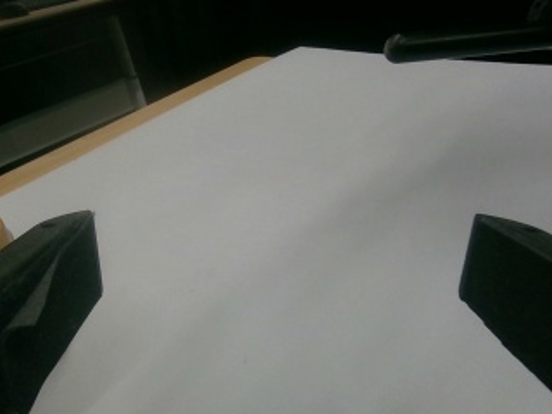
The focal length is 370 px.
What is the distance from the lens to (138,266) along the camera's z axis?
0.773ft

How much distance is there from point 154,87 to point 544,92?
172.8 cm

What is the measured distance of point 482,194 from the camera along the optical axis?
263mm

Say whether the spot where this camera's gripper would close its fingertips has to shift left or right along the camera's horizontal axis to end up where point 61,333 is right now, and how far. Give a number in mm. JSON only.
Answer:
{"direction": "left", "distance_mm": 42}

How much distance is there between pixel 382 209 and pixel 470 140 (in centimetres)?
12.1

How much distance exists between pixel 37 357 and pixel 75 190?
0.296 m

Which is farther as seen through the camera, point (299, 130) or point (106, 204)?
point (299, 130)

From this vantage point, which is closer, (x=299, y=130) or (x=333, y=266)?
(x=333, y=266)

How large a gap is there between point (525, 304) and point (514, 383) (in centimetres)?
11.1

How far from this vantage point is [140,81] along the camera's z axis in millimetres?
1656

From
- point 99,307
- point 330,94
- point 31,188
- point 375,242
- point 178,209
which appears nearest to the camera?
point 99,307

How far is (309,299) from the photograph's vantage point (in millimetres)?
204

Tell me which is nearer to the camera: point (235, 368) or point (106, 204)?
point (235, 368)

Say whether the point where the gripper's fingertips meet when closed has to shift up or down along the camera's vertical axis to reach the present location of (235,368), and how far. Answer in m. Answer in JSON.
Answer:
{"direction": "down", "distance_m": 0.070}

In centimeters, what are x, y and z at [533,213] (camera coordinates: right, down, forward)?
(15.8, 0.4, 24.5)

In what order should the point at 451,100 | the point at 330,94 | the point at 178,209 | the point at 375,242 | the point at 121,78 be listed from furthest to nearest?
the point at 121,78 > the point at 330,94 > the point at 451,100 > the point at 178,209 > the point at 375,242

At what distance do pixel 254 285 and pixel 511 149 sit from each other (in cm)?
23.2

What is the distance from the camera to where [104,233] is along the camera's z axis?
26.6cm

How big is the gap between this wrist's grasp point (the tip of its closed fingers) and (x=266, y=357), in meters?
0.093

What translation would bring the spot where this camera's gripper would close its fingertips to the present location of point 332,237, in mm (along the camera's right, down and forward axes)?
(35, 13, 129)

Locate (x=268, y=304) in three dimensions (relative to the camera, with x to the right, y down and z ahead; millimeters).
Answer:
(-5, 53, 204)

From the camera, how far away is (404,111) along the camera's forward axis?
377 millimetres

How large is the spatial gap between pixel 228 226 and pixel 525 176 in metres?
0.210

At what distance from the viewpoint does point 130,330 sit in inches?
7.76

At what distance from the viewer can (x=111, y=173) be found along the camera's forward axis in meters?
0.338

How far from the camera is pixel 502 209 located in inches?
9.81

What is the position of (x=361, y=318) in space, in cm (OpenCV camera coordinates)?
(4.3, 5.6, 19.3)
